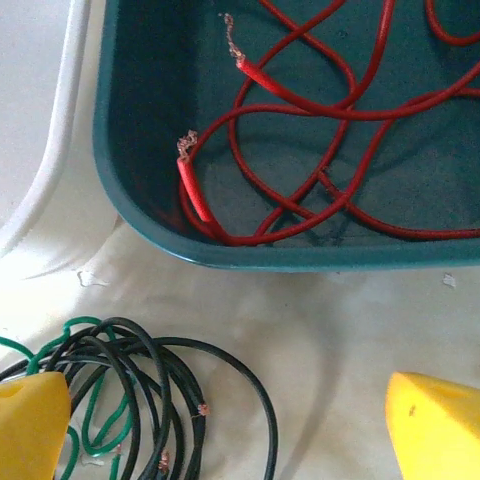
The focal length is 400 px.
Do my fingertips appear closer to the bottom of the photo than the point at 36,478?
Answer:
No.
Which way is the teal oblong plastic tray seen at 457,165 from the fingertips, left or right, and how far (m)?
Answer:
For the teal oblong plastic tray seen at 457,165: 0.090 meters right.
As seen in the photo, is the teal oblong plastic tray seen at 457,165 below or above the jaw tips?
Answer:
The teal oblong plastic tray seen at 457,165 appears above the jaw tips in the photo.
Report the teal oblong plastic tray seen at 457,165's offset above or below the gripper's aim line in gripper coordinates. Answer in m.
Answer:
The up/down move of the end effector in its own frame that lines it up with the teal oblong plastic tray seen at 457,165 is 0.034 meters up.
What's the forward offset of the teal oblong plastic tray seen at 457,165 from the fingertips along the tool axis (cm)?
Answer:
Roughly 8.1 centimeters.
